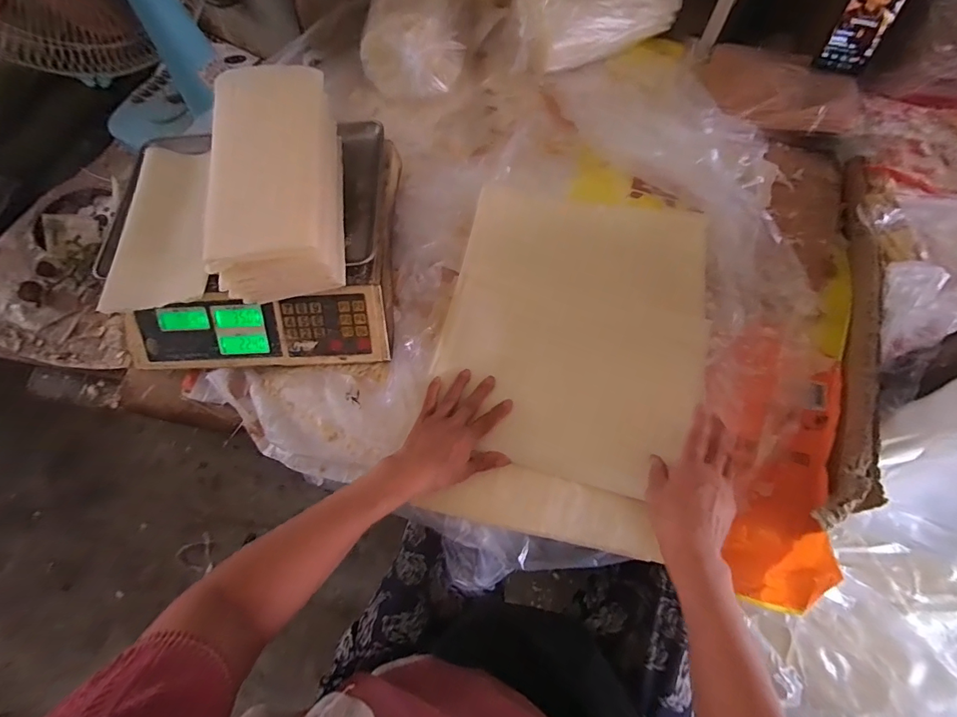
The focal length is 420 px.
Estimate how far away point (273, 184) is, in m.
0.430
